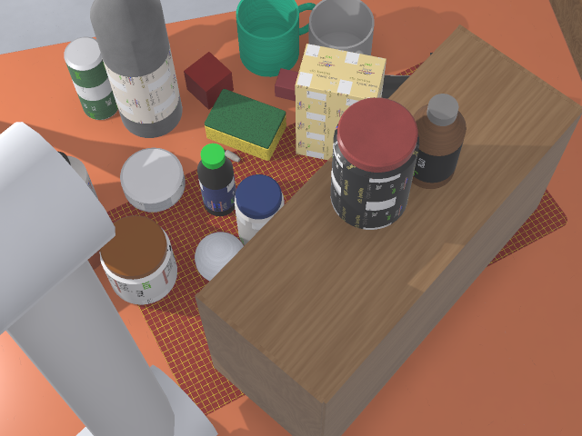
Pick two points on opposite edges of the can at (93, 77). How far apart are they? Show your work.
Physical span ≈ 4.7 cm
Edge pixels: (74, 84), (106, 73)
Apparent span = √((106 − 74)² + (84 − 73)²) = 34 px
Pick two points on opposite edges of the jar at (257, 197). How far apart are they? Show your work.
Physical span ≈ 6.9 cm
Edge pixels: (236, 220), (274, 180)
Apparent span = √((274 − 236)² + (220 − 180)²) = 55 px
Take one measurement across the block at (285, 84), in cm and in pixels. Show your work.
Physical span ≈ 4.0 cm
Edge pixels: (284, 98), (287, 70)
Apparent span = √((287 − 284)² + (98 − 70)²) = 28 px
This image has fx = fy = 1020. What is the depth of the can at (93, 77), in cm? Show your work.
Depth = focal length × physical span ÷ apparent span = 1020 × 4.7 ÷ 34 = 141.0 cm
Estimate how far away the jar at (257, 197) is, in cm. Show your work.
Depth = focal length × physical span ÷ apparent span = 1020 × 6.9 ÷ 55 = 128.0 cm
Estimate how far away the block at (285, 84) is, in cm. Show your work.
Depth = focal length × physical span ÷ apparent span = 1020 × 4.0 ÷ 28 = 145.7 cm
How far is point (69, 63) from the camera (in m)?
1.327
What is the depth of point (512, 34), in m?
1.499
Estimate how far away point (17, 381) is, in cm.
128.1
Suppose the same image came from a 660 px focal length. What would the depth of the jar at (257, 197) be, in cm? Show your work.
Depth = focal length × physical span ÷ apparent span = 660 × 6.9 ÷ 55 = 82.8 cm
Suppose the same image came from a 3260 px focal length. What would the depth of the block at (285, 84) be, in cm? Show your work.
Depth = focal length × physical span ÷ apparent span = 3260 × 4.0 ÷ 28 = 465.7 cm
